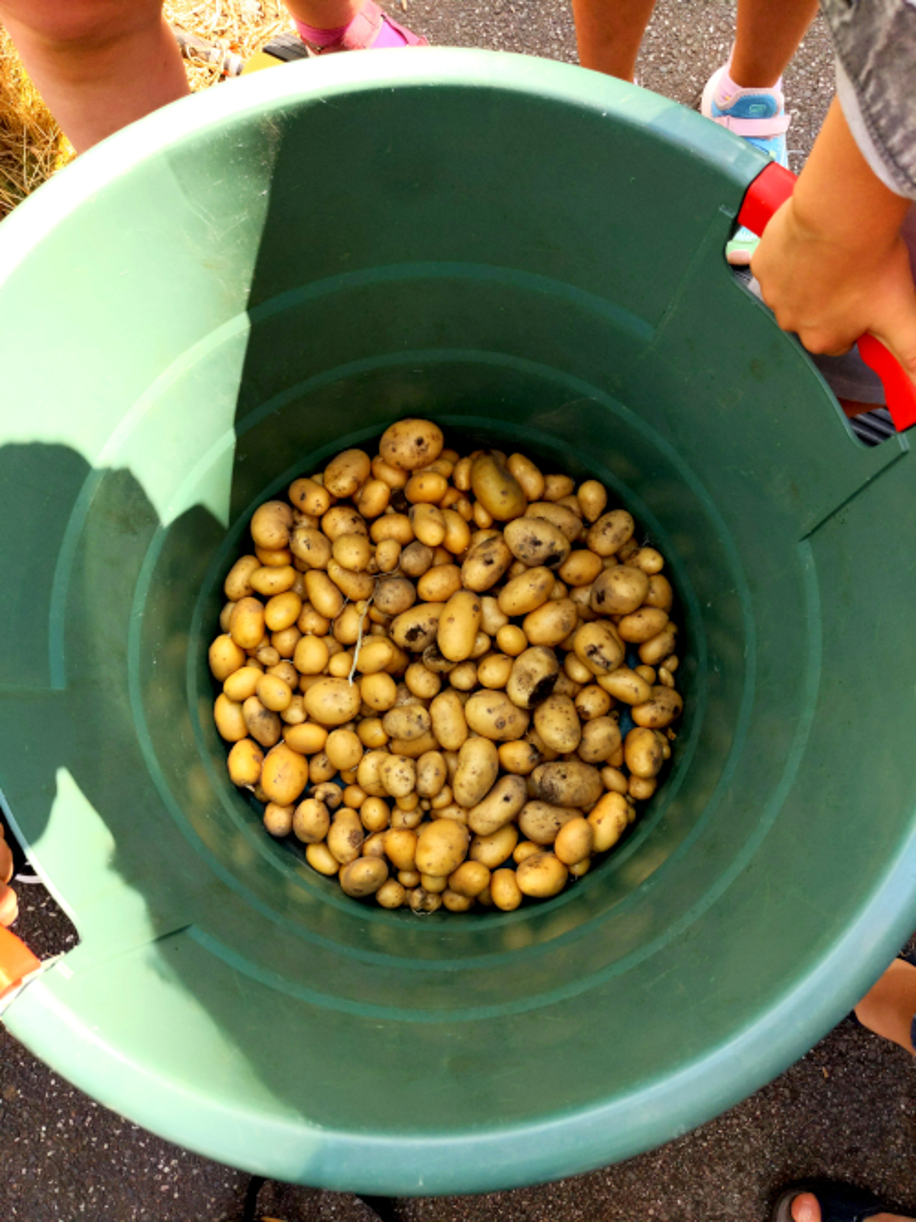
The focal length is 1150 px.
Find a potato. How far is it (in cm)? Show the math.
Pixel: (475, 772)
Edges: (466, 807), (484, 739)
Size in pixels = sqrt((484 - 466)^2 + (807 - 739)^2) = 70 px
Real size ≈ 5.3 cm
Distance = focal length * real size / size in pixels = 1150 * 5.3 / 70 = 87.1 cm
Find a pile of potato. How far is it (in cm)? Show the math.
Pixel: (447, 673)
Edges: (338, 457), (557, 893)
Size in pixels = sqrt((557 - 338)^2 + (893 - 457)^2) = 488 px
Real size ≈ 38.8 cm
Distance = focal length * real size / size in pixels = 1150 * 38.8 / 488 = 91.4 cm
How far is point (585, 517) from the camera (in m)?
0.959
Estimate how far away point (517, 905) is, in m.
0.865
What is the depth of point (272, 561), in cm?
95.0
